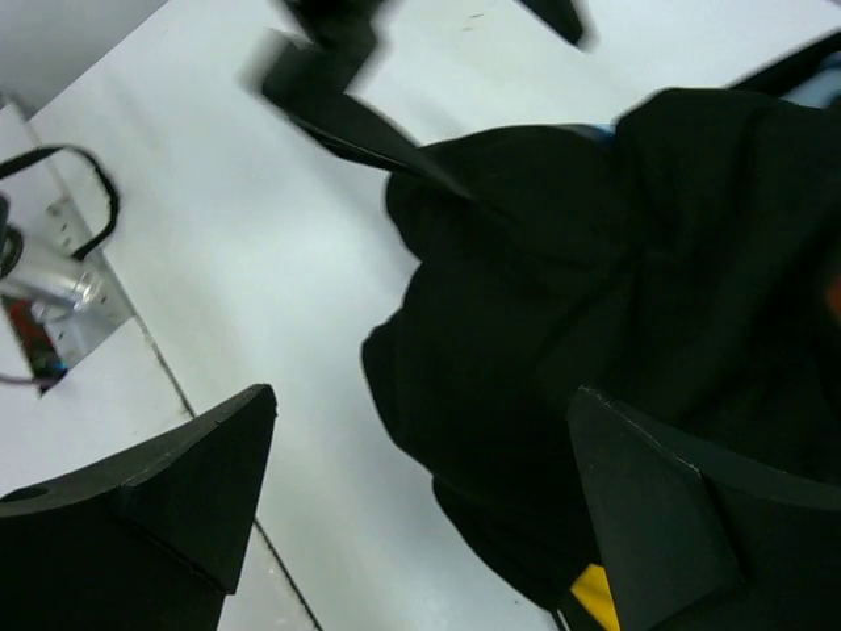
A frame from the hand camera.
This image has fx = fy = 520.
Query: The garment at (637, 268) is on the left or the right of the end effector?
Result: right
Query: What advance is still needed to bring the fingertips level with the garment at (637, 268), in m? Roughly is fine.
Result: ~0.10 m
